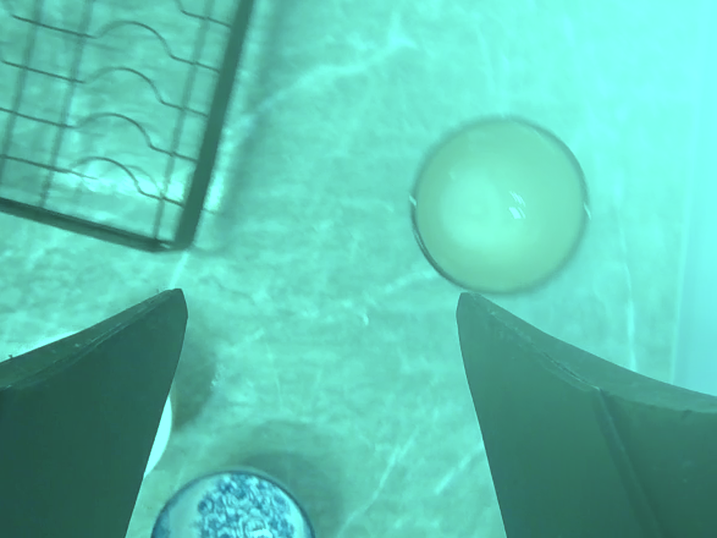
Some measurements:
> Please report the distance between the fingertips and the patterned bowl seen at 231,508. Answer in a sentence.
The patterned bowl seen at 231,508 is located 12.4 inches from the end effector's fingertips.
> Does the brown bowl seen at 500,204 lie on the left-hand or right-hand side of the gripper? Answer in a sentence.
The brown bowl seen at 500,204 is positioned to the gripper's right.
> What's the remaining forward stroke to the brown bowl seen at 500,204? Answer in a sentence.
Measured along the approach axis, the fingertips are short of the brown bowl seen at 500,204 by 6.9 inches.
